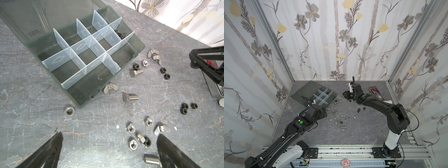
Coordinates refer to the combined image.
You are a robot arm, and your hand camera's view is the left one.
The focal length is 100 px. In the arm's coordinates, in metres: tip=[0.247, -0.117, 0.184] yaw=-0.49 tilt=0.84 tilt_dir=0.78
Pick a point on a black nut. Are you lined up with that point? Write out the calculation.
Black nut: at (137, 66)
Spot straight below the gripper: (87, 125)
Error right in the picture ≈ 0.171 m
Error up in the picture ≈ 0.190 m
Picture right, in the arm's axes = (cos(yaw), sin(yaw)) = (cos(-0.49), sin(-0.49)) = (0.882, -0.471)
Picture up, in the arm's axes = (-sin(yaw), cos(yaw)) = (0.471, 0.882)
Move = error right · picture right + error up · picture up = 0.171 · (0.882, -0.471) + 0.190 · (0.471, 0.882) = (0.240, 0.087) m
Target = tip + move = (0.247, -0.117) + (0.240, 0.087) = (0.487, -0.030) m
Distance to move = √(0.240² + 0.087²) = 0.255 m
Lined up (within 0.02 m)? 0.255 ≥ 0.02, so no
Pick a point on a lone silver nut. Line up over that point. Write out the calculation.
Lone silver nut: at (69, 111)
Spot straight below the gripper: (87, 125)
Error right in the picture ≈ -0.048 m
Error up in the picture ≈ 0.035 m
Picture right, in the arm's axes = (cos(yaw), sin(yaw)) = (cos(-0.49), sin(-0.49)) = (0.882, -0.471)
Picture up, in the arm's axes = (-sin(yaw), cos(yaw)) = (0.471, 0.882)
Move = error right · picture right + error up · picture up = -0.048 · (0.882, -0.471) + 0.035 · (0.471, 0.882) = (-0.026, 0.053) m
Target = tip + move = (0.247, -0.117) + (-0.026, 0.053) = (0.221, -0.064) m
Distance to move = √((-0.026)² + 0.053²) = 0.059 m
Already lined up (within 0.02 m)? 0.059 ≥ 0.02, so no
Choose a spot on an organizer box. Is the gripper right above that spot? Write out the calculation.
Organizer box: at (85, 82)
Spot straight below the gripper: (87, 125)
Error right in the picture ≈ -0.013 m
Error up in the picture ≈ 0.114 m
Picture right, in the arm's axes = (cos(yaw), sin(yaw)) = (cos(-0.49), sin(-0.49)) = (0.882, -0.471)
Picture up, in the arm's axes = (-sin(yaw), cos(yaw)) = (0.471, 0.882)
Move = error right · picture right + error up · picture up = -0.013 · (0.882, -0.471) + 0.114 · (0.471, 0.882) = (0.042, 0.107) m
Target = tip + move = (0.247, -0.117) + (0.042, 0.107) = (0.289, -0.010) m
Distance to move = √(0.042² + 0.107²) = 0.115 m
Lined up (within 0.02 m)? 0.115 ≥ 0.02, so no
